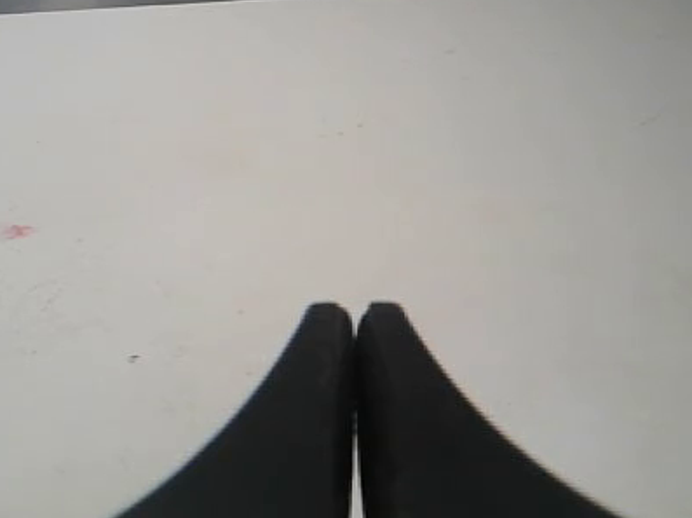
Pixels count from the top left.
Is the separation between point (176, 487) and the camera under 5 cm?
no

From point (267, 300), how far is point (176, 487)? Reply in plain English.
Close to 33 cm.

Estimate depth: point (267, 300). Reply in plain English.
40 cm, roughly.

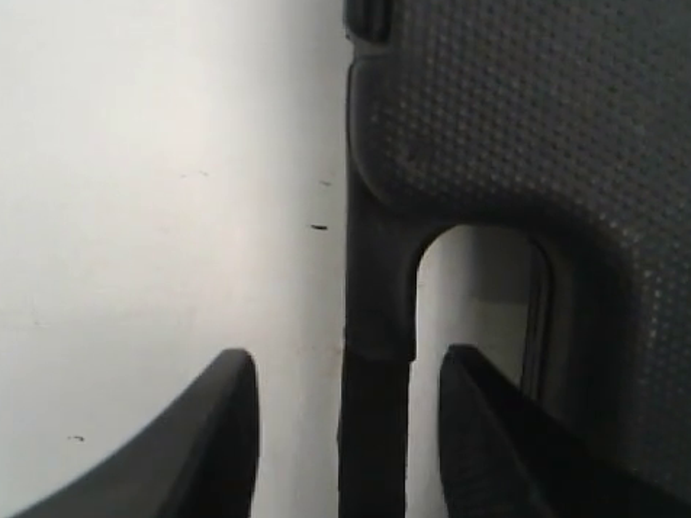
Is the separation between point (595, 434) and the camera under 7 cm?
no

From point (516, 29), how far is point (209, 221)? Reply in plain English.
Close to 9 cm.

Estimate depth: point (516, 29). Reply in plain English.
11 cm, roughly.

